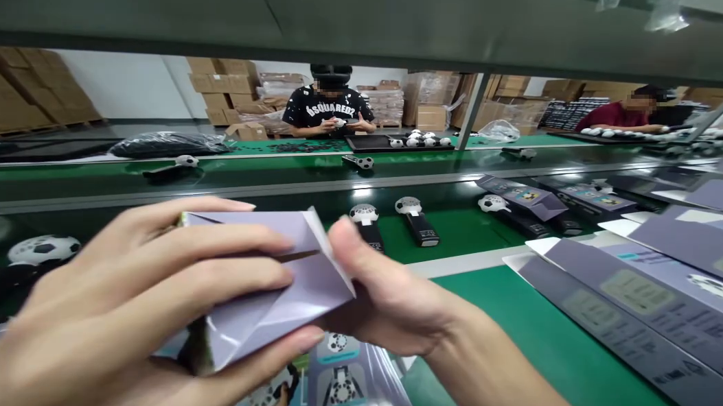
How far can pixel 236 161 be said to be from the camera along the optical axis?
3.530 feet

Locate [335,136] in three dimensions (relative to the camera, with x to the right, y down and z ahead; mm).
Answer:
(-171, -585, 1394)

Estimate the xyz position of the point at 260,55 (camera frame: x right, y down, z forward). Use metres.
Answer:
(-0.440, -0.850, 0.896)

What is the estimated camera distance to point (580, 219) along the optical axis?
0.53 metres

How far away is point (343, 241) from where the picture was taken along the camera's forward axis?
0.10 m

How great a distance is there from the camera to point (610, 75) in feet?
5.14

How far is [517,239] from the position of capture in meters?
0.45

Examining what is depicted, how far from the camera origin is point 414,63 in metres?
0.82

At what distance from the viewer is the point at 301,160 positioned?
1435 mm

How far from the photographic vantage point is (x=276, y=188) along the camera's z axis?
1.30 metres

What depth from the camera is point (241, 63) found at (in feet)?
14.76
